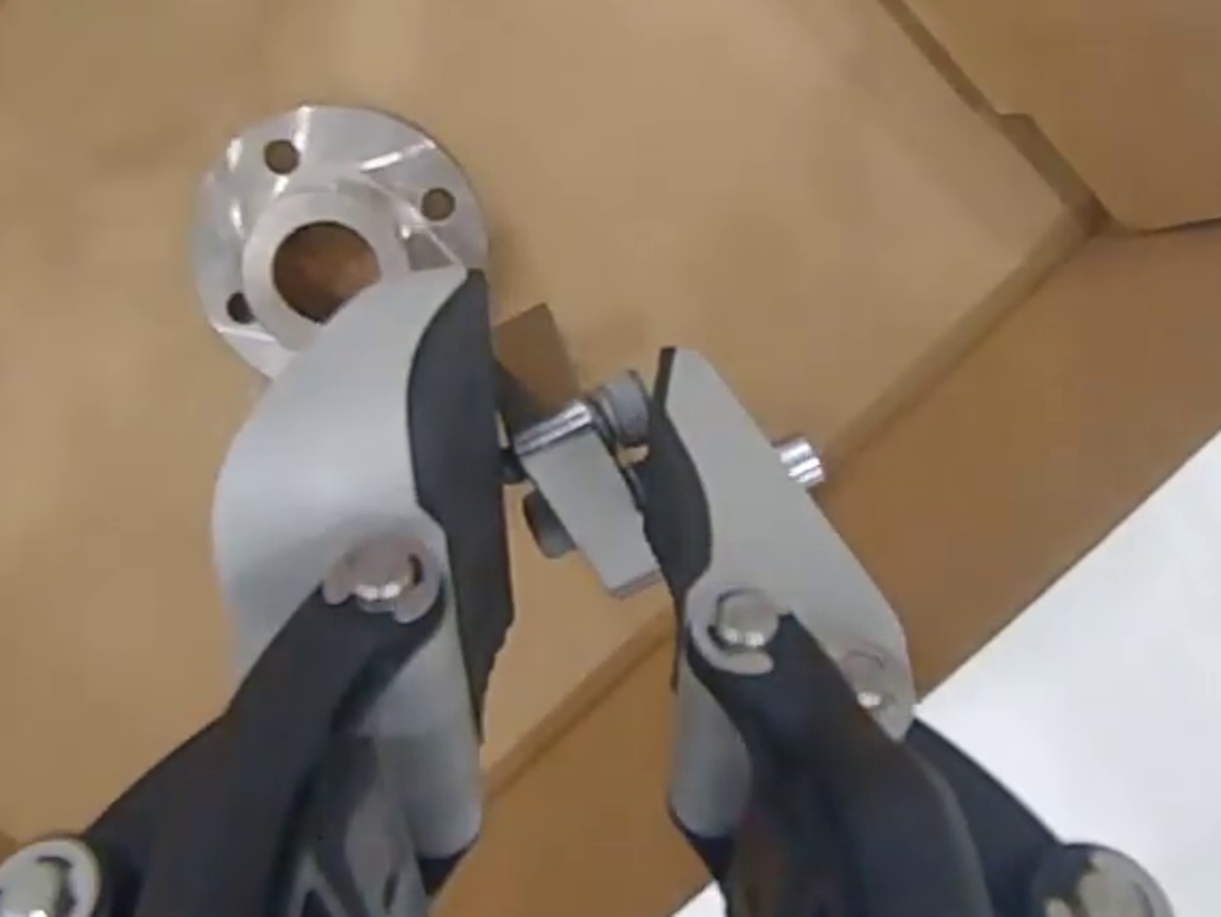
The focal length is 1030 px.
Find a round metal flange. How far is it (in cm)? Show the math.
Position in the image: (326, 200)
Opposite edges: (197, 283), (449, 155)
Apparent span = sqrt((449 - 197)**2 + (283 - 155)**2) = 283 px
Real span ~ 5.4 cm
Distance from the camera = focal length * real span / apparent span = 1030 * 5.4 / 283 = 19.7 cm
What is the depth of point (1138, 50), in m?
0.167
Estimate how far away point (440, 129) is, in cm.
19.3
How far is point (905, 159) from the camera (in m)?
0.201
